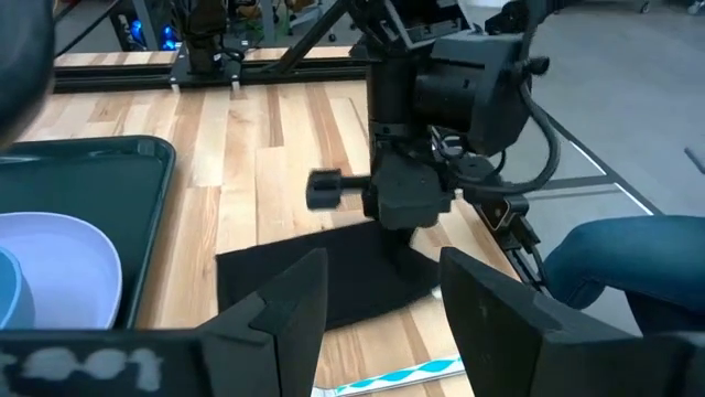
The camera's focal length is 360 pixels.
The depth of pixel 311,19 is 3.126 meters.
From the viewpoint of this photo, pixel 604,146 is 2.097 meters away.
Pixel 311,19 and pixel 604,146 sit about 2.483 meters from each other.
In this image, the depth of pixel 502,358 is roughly 0.071 meters.
